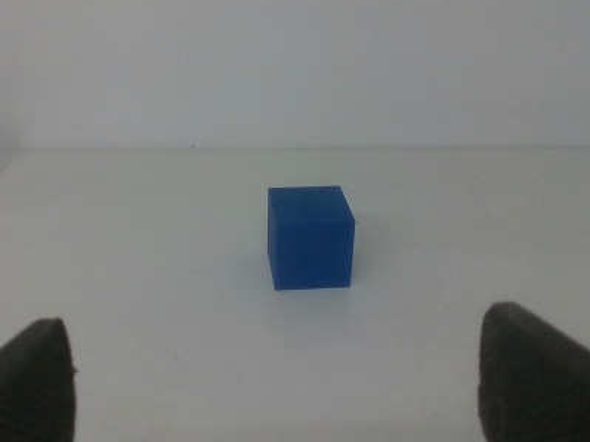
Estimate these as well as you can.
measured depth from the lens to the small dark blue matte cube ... 41.1 centimetres.
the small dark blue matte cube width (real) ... 5.4 centimetres.
